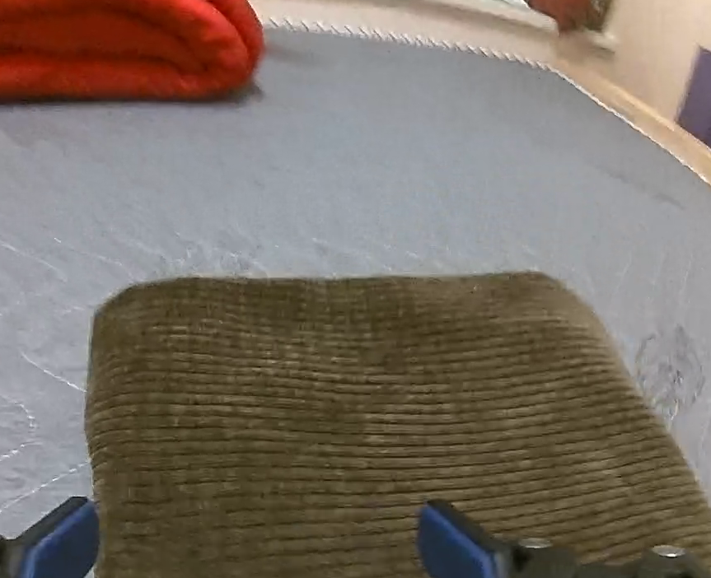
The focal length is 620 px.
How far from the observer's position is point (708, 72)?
1192mm

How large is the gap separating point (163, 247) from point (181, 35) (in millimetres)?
377

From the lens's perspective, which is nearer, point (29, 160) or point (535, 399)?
point (535, 399)

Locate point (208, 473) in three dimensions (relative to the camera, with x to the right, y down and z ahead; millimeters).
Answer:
(-53, 67, 211)

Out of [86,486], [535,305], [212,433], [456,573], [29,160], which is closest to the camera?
[456,573]

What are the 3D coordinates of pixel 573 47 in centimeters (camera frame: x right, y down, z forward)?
(57.9, -63.3, 143.5)

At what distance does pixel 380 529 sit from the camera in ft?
0.706

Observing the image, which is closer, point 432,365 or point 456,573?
point 456,573

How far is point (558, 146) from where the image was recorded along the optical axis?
89.5cm

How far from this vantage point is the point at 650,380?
442 mm

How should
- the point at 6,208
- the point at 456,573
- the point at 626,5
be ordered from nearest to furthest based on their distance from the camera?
the point at 456,573, the point at 6,208, the point at 626,5

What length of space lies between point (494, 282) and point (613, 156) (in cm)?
71.8

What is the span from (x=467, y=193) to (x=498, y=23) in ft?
3.061

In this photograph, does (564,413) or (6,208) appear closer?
(564,413)

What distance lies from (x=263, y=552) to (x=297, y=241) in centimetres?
33.1

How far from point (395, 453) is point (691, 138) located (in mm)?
1125

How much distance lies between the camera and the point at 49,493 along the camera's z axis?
255mm

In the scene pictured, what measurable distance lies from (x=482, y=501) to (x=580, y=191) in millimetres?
605

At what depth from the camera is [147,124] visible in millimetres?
669

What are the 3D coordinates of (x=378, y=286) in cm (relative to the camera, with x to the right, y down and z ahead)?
(1.2, -0.1, 32.2)

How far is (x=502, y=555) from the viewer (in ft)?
0.333

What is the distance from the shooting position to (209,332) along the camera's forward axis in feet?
0.880

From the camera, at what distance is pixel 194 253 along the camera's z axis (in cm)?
45.8
